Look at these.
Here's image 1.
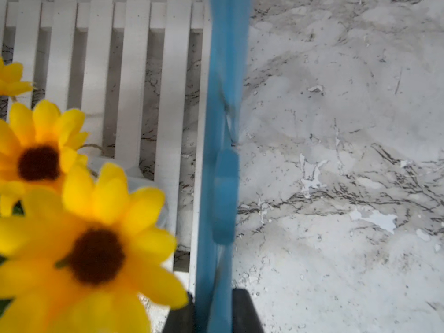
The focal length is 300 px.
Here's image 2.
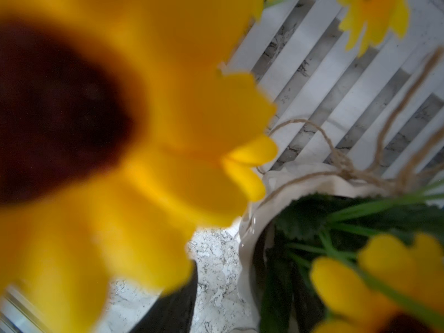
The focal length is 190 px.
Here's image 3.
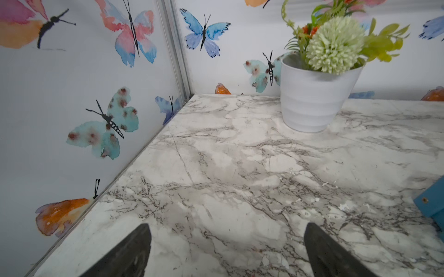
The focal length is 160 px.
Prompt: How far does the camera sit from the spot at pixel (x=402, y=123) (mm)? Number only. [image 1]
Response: 231

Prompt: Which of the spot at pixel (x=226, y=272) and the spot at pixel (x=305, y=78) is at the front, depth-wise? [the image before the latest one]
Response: spot at pixel (x=305, y=78)

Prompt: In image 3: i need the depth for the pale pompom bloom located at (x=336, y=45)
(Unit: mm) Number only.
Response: 192

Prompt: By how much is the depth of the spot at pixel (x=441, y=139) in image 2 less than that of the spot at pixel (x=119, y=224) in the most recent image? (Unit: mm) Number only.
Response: 73

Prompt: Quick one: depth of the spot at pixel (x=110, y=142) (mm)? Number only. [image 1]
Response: 226

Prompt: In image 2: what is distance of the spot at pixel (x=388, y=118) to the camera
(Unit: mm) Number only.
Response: 137

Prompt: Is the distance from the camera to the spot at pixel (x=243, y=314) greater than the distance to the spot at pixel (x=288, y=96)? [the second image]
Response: Yes

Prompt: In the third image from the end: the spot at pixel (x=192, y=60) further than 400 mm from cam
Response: No

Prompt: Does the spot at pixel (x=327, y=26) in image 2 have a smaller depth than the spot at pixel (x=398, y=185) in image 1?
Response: Yes

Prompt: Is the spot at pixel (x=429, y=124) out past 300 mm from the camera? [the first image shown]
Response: No

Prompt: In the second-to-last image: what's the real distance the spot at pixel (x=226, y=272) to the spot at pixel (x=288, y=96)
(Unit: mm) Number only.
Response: 173

